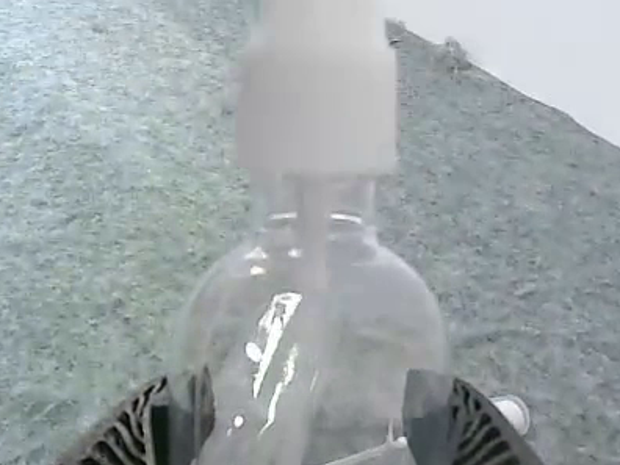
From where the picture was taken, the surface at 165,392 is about 11 cm away.
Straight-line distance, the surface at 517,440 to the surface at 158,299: 24 cm.
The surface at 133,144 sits 42 cm from the camera.
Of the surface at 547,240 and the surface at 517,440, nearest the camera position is the surface at 517,440.
